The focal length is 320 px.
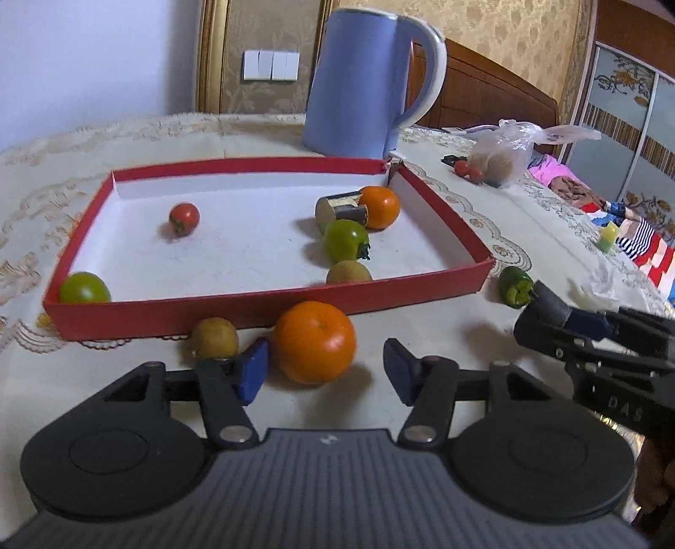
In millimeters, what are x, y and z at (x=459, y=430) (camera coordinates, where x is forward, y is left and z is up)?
(135, -67, -83)

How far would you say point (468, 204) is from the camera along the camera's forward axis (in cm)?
38.0

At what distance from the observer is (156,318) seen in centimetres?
15.1

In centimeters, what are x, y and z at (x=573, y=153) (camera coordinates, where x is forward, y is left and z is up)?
(226.2, -244.3, 112.5)

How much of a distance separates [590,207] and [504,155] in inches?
50.55

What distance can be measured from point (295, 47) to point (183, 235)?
82.1cm

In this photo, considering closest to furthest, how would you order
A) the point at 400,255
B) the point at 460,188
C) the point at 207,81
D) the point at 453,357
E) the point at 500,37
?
the point at 453,357 → the point at 400,255 → the point at 460,188 → the point at 207,81 → the point at 500,37

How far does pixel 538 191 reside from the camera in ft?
1.728

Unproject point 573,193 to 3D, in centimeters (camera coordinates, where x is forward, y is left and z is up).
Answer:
(121.0, -124.7, 37.5)

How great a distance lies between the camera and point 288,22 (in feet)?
2.324

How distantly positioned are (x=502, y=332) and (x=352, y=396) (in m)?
0.131

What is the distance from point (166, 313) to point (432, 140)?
0.672 metres

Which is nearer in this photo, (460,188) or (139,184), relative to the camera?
(139,184)

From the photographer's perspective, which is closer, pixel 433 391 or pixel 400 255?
pixel 433 391

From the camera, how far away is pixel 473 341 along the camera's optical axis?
19.7 cm

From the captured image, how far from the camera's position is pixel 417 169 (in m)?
0.458

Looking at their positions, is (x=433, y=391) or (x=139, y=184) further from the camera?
(x=139, y=184)

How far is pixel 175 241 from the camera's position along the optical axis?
0.232 meters

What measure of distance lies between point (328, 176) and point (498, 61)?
1.626 meters

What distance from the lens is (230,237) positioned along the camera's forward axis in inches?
9.67

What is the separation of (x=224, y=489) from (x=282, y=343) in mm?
102

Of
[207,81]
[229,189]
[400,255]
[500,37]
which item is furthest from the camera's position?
[500,37]

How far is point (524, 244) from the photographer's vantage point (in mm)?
326
